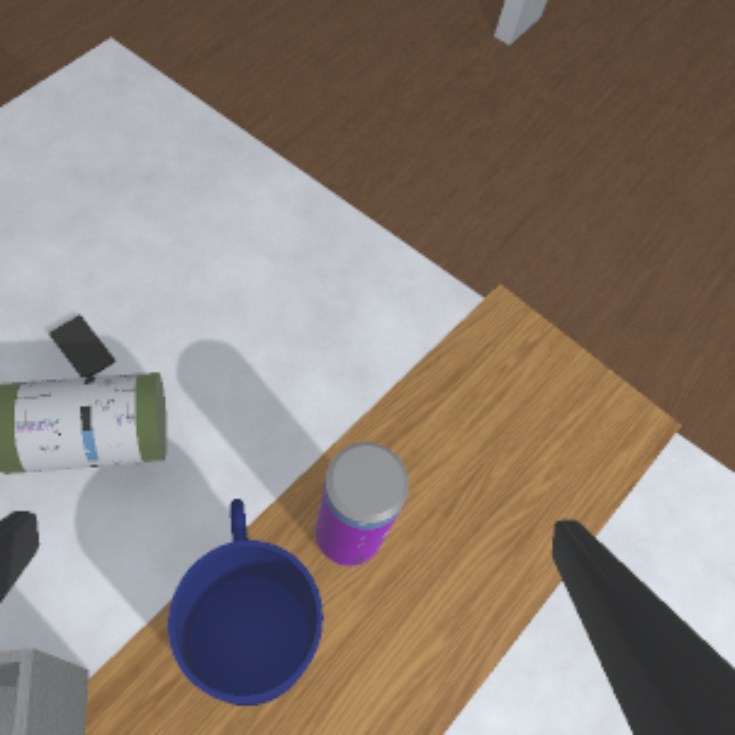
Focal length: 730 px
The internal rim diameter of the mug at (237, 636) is 88 millimetres.
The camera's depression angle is 62°.
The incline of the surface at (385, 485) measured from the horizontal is 0°.
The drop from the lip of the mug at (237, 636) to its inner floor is 91 millimetres.
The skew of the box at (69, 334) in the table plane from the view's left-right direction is 49°.
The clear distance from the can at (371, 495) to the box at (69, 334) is 219 millimetres.
